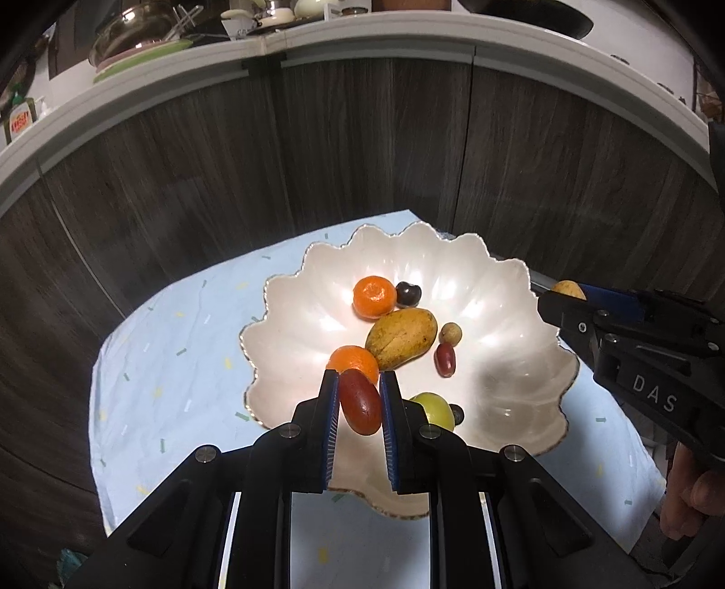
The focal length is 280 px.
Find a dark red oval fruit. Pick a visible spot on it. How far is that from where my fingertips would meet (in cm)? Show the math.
Where the fingertips would meet: pixel (358, 380), depth ≈ 13.1 cm
Dark red oval fruit: pixel (361, 406), depth ≈ 10.7 cm
Ahead = object depth - fingertip depth = 10.7 - 13.1 = -2.4 cm
Right of the fingertips ≈ 0.1 cm
Down from the fingertips ≈ 0.5 cm
Straight-line distance = sqrt(ahead^2 + right^2 + down^2) = sqrt((-2.4)^2 + 0.1^2 + 0.5^2) = 2.5 cm
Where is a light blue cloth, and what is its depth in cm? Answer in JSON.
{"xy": [172, 375], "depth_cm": 25.6}
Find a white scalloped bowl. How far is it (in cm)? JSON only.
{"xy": [512, 377], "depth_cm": 23.0}
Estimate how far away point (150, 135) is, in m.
0.266
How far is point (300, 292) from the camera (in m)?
0.274
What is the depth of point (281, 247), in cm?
39.2
